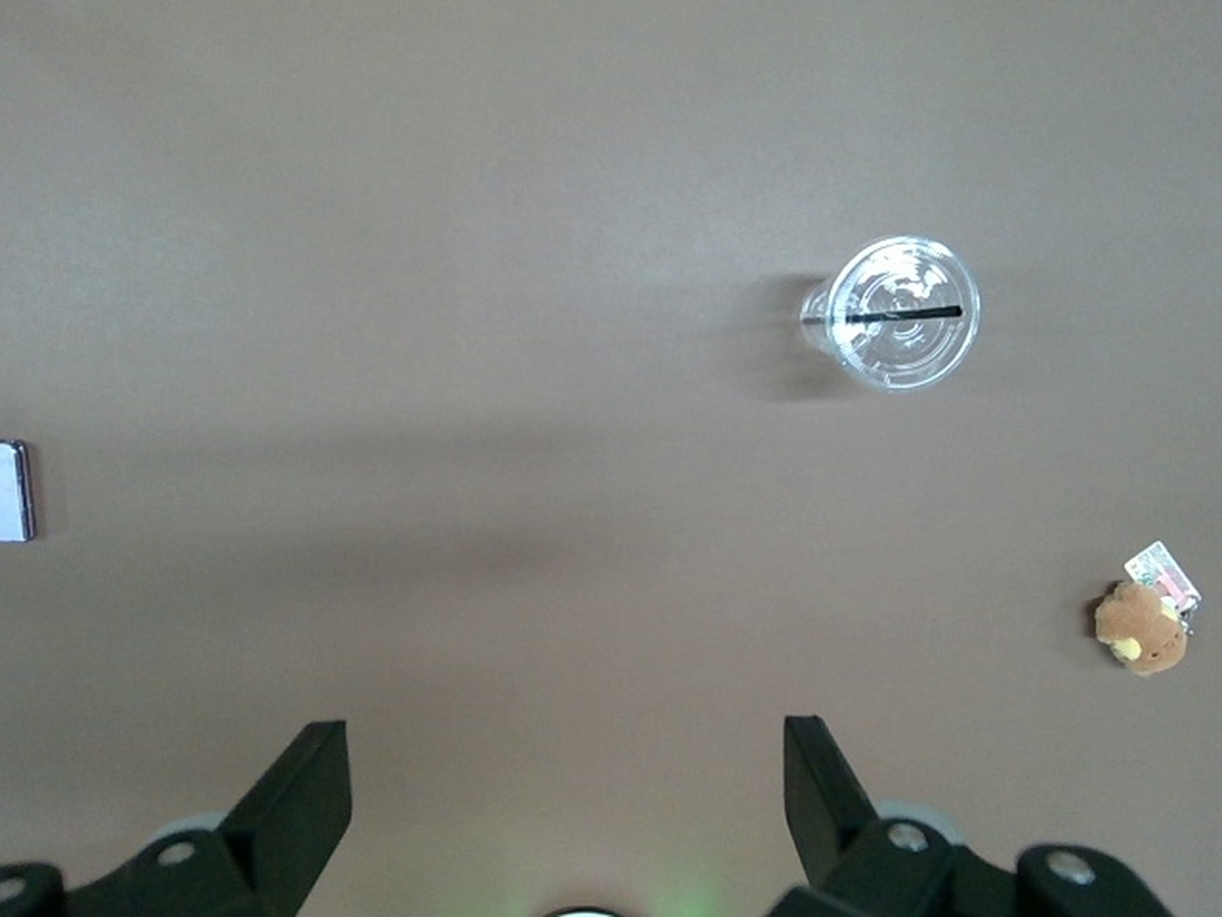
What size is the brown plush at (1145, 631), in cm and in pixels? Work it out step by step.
Actual span ≈ 7.8 cm
Edges: (1109, 595), (1175, 661)
Apparent span = √((1175 − 1109)² + (661 − 595)²) = 93 px
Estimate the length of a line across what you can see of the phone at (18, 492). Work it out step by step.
Actual span ≈ 8.5 cm
Edges: (18, 442), (18, 541)
Apparent span = 541 − 442 = 99 px
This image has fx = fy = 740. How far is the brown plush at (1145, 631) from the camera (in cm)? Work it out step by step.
Depth = focal length × actual span / apparent span = 740 × 7.8 / 93 = 62.1 cm
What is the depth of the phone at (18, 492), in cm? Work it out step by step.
Depth = focal length × actual span / apparent span = 740 × 8.5 / 99 = 63.5 cm
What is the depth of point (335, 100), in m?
0.58
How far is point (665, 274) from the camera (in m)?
0.60
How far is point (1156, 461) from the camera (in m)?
0.63
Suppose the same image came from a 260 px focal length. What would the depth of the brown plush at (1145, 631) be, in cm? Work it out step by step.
Depth = focal length × actual span / apparent span = 260 × 7.8 / 93 = 21.8 cm
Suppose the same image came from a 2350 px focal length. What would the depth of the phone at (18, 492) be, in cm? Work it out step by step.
Depth = focal length × actual span / apparent span = 2350 × 8.5 / 99 = 201.8 cm
